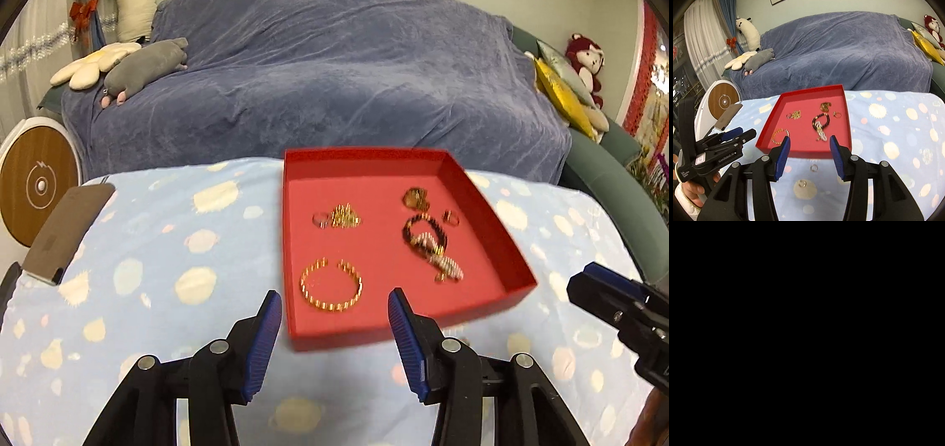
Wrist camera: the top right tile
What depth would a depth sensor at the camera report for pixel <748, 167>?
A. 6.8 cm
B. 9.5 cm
A

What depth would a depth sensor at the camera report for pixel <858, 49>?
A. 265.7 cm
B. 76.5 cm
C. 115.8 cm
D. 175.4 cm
B

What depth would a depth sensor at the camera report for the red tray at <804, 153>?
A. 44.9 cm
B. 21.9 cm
B

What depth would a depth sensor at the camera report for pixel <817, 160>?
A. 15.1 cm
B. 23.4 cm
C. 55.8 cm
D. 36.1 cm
B

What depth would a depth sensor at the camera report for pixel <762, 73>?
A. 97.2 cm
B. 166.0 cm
A

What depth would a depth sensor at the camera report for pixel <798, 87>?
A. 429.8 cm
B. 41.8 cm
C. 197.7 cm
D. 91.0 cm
D

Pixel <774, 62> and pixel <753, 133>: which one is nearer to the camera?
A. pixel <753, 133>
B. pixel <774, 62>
A

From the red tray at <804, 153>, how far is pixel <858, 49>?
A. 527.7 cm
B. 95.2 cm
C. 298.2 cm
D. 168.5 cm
B

